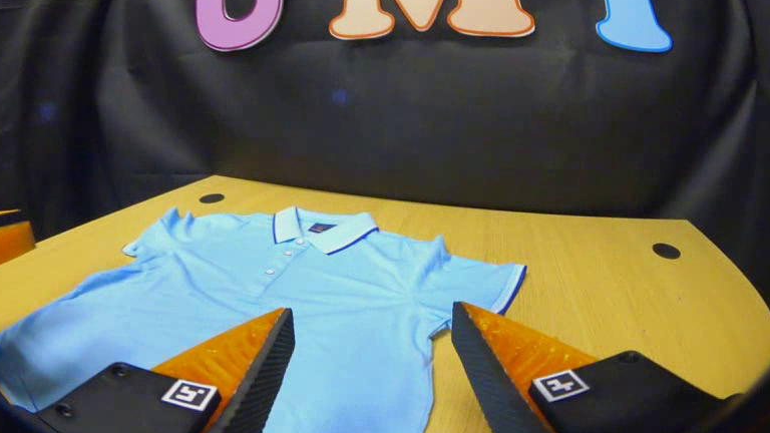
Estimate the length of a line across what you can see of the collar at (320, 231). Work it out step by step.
Actual span ≈ 14.8 cm
Edge pixels: (273, 227), (366, 235)
Span in the image = √((366 - 273)² + (235 - 227)²) = 93 px
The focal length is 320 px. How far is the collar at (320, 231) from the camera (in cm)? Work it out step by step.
Distance = focal length × actual span / span in the image = 320 × 14.8 / 93 = 50.9 cm
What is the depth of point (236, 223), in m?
0.501
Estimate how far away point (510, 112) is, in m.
0.514
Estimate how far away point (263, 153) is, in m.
0.677
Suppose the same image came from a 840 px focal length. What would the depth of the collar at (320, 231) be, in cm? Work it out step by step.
Distance = focal length × actual span / span in the image = 840 × 14.8 / 93 = 133.7 cm
